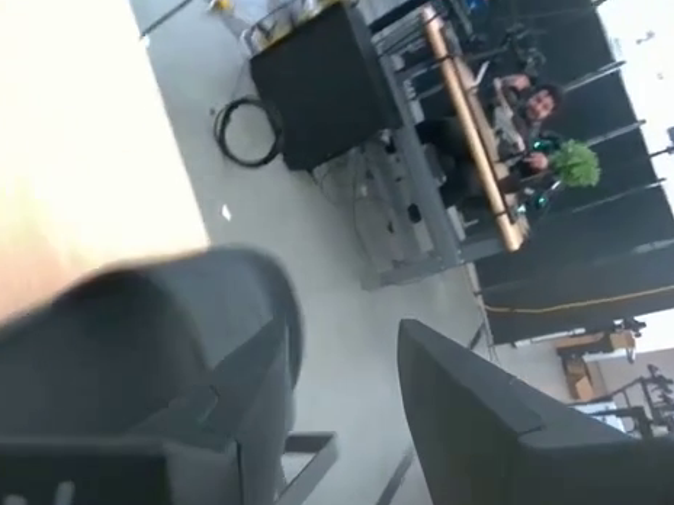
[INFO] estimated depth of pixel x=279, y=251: 218 cm
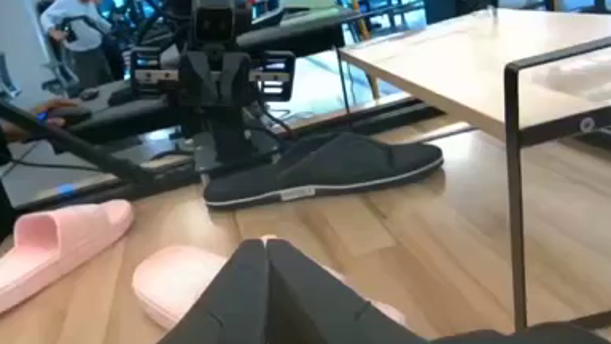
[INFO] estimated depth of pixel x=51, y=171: 83 cm
